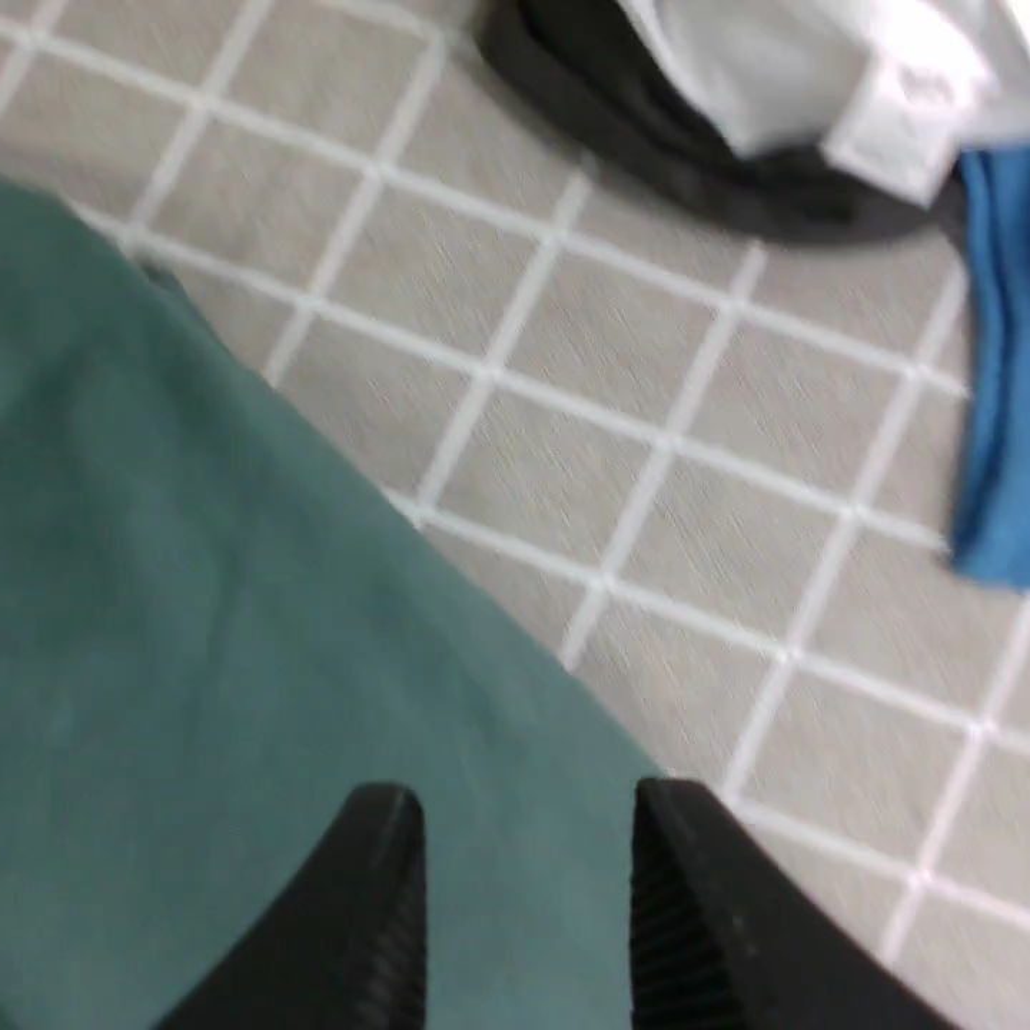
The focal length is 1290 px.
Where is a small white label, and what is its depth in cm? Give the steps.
Pixel: (893, 138)
Edges: (871, 184), (928, 70)
Apparent size = sqrt((928 - 871)^2 + (184 - 70)^2) = 127 px
Physical size ≈ 2.5 cm
Depth = focal length * physical size / apparent size = 1290 * 2.5 / 127 = 25.4 cm
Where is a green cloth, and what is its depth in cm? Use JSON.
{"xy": [3, 624], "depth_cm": 29.0}
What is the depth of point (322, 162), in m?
0.31
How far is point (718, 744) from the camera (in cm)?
30.1
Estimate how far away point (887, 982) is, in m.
0.08
